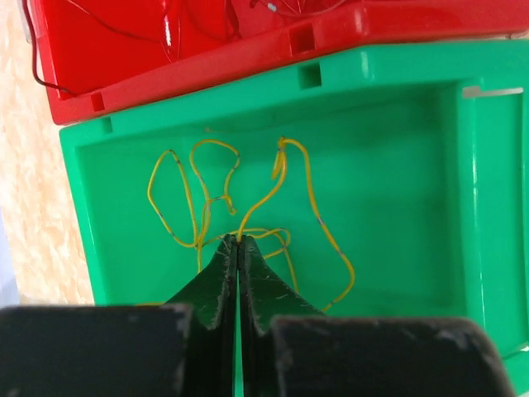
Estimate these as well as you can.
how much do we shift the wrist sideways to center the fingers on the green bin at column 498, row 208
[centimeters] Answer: 8.5 cm right.
